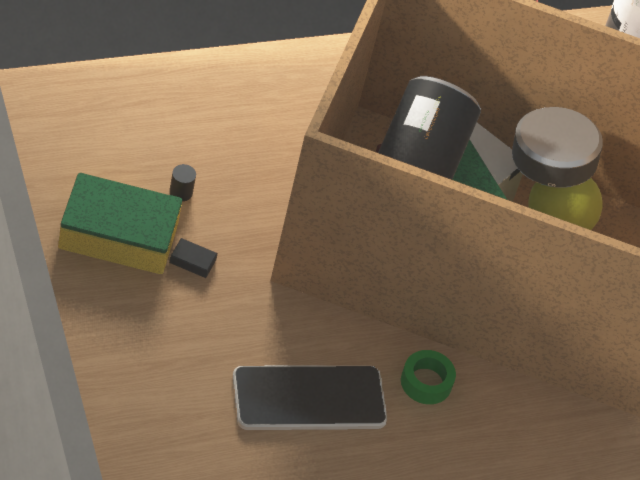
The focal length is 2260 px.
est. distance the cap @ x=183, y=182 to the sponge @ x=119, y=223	0.09 m
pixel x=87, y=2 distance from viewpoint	3.43 m
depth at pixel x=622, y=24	2.41 m
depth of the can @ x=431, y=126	2.09 m
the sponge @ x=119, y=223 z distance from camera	2.15 m
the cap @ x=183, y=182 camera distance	2.21 m
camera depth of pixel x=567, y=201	2.19 m
